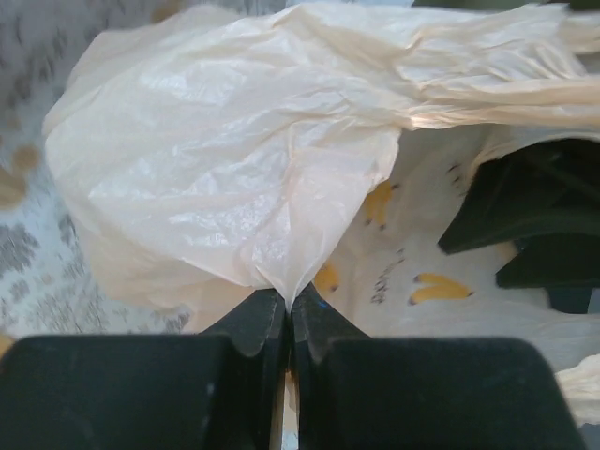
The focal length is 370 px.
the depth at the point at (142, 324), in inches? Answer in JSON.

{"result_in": 14.6}

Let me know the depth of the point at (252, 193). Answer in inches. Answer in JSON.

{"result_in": 5.9}

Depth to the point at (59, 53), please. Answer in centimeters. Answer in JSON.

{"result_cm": 40.4}

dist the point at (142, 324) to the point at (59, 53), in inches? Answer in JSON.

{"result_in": 12.3}

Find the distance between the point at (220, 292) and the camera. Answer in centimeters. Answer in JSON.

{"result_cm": 14.8}

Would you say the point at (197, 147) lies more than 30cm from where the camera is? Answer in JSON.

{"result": false}

